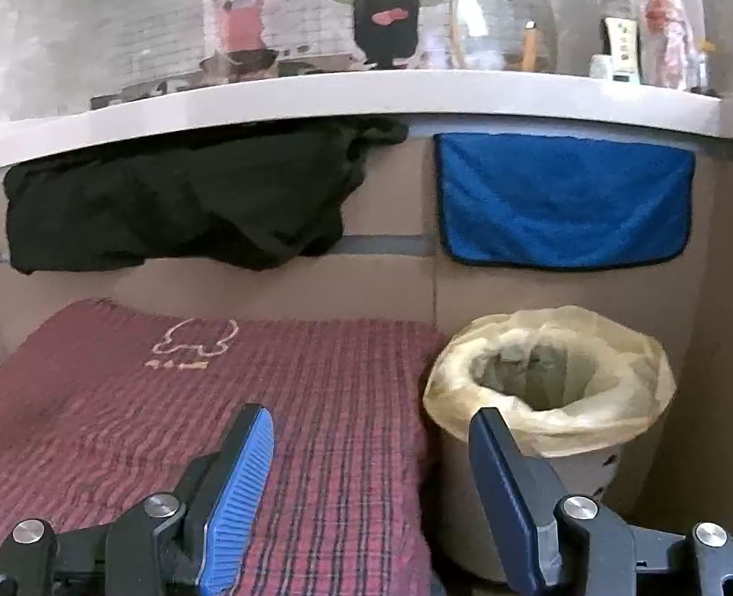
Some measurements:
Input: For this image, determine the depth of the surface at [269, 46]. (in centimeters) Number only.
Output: 105.2
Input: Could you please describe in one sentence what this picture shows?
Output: A robot gripper is in front of a surface covered with a dark red plaid cloth and a bin lined with a yellowish bag, with a black cloth and a blue cloth hanging below a white ledge that holds assorted items.
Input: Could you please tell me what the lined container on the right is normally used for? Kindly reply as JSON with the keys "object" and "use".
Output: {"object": "bin", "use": "holding rubbish"}
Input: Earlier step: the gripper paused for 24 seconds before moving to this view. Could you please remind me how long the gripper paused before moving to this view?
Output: 24 seconds
